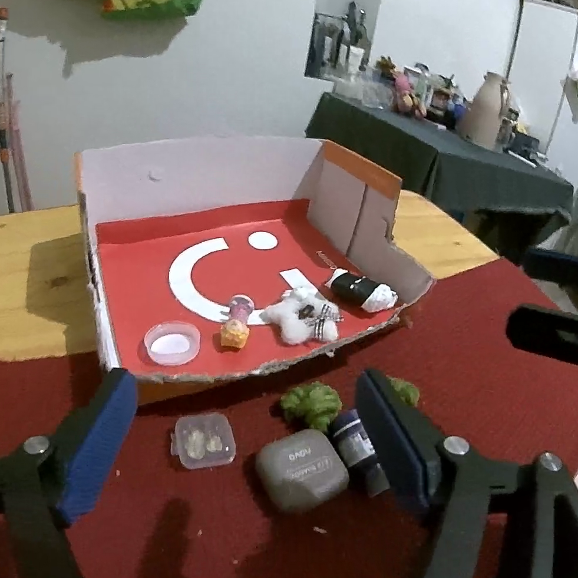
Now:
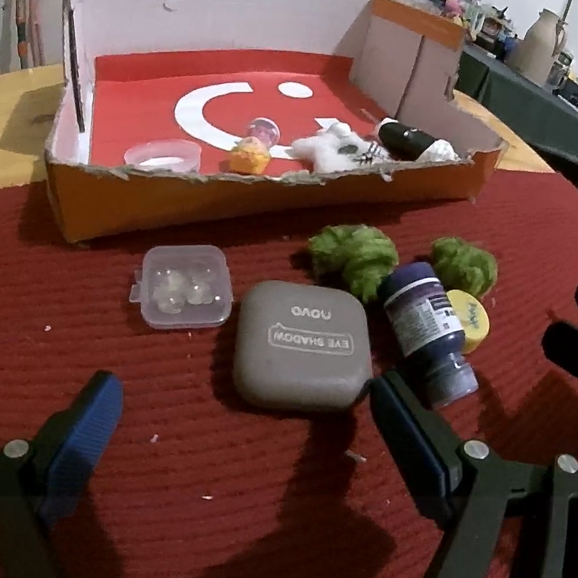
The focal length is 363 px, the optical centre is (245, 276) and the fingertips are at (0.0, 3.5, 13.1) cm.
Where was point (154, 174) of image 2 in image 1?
[180, 379]
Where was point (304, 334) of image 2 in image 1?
[301, 468]
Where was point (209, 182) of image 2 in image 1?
[215, 382]
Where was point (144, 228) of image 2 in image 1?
[169, 398]
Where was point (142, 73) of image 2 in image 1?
[137, 237]
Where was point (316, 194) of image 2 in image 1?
[283, 373]
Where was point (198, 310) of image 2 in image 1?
[215, 454]
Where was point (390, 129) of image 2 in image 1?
[339, 284]
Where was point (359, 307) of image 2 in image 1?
[323, 437]
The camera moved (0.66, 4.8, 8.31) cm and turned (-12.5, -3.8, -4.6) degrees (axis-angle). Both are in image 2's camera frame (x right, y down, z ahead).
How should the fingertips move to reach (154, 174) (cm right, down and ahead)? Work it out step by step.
Match in image 1: (180, 379)
Lens distortion: too large to triangulate
Depth ≈ 12.5 cm
Right of the camera ≈ -3.3 cm
Down from the camera ≈ -3.7 cm
Offset = (right, down, depth) − fingertips = (-3.3, -3.7, 12.5) − (0.0, 3.5, 13.1) = (-3.3, -7.2, -0.6) cm
Between the fingers? no
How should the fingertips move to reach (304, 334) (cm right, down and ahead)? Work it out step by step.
Match in image 1: (301, 468)
Lens distortion: too large to triangulate
Depth ≈ 12.1 cm
Right of the camera = (x − centre x) × depth ÷ focal length = (304 − 245) × 12.1 ÷ 363 = 2.0 cm
Down from the camera = (y − centre y) × depth ÷ focal length = (334 − 276) × 12.1 ÷ 363 = 1.9 cm
Offset = (right, down, depth) − fingertips = (2.0, 1.9, 12.1) − (0.0, 3.5, 13.1) = (2.0, -1.6, -1.0) cm
Between the fingers? maybe
